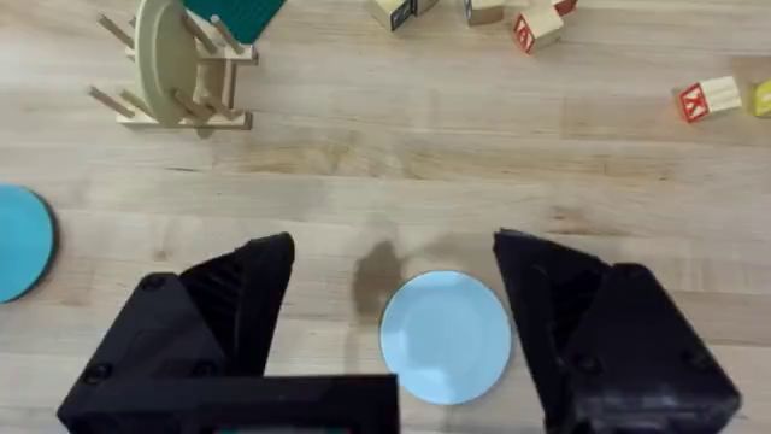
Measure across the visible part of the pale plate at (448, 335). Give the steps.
Actual size ≈ 11.4 cm
Opposite edges: (446, 271), (446, 404)
Apparent size = 404 - 271 = 133 px
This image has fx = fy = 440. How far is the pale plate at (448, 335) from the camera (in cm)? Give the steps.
Distance from the camera = focal length * actual size / apparent size = 440 * 11.4 / 133 = 37.7 cm
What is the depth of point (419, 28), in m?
0.44
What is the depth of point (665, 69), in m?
0.42
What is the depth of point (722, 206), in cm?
40.4
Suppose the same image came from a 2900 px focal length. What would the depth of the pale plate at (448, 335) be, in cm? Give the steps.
Distance from the camera = focal length * actual size / apparent size = 2900 * 11.4 / 133 = 248.6 cm
